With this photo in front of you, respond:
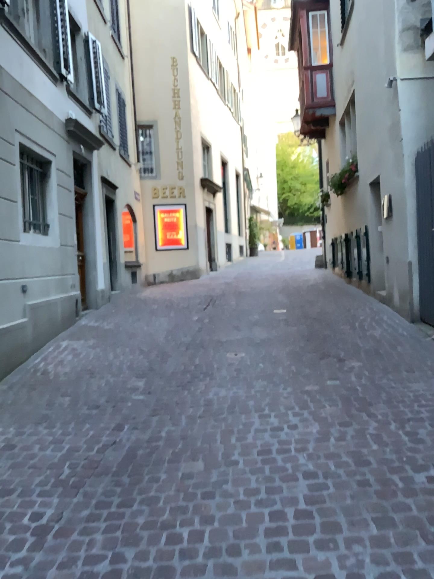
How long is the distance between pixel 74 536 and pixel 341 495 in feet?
4.03

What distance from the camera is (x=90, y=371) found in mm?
4789

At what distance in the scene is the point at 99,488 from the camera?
101 inches

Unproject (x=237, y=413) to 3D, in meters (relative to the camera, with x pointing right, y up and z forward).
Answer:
(0.15, -0.93, 3.45)

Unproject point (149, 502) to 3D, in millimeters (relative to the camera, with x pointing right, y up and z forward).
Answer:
(-328, -1074, 2385)

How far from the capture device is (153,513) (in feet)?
7.48

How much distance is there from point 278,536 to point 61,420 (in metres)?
2.04

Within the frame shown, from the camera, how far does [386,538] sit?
76.2 inches

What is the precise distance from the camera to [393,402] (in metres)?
3.38

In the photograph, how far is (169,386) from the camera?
13.9 feet

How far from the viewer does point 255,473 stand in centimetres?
256

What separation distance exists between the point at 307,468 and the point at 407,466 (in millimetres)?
501

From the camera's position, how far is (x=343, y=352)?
4.82 meters

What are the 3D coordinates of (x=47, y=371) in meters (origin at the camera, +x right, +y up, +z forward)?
(-1.67, -0.87, 4.81)

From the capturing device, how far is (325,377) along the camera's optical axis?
4078 mm

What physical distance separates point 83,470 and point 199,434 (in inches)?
29.9
